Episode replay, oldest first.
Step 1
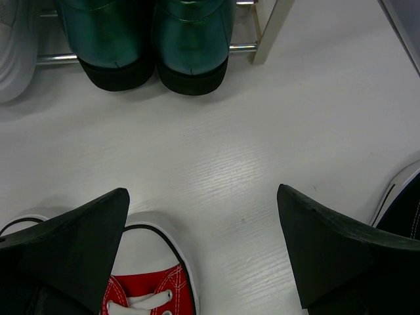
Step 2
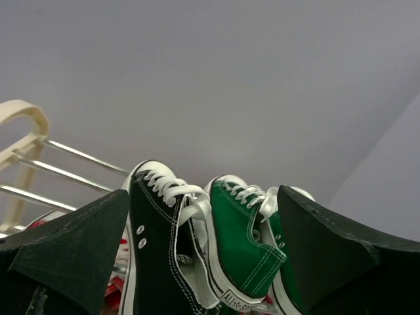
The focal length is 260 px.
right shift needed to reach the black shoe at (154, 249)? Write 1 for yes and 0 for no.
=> 0
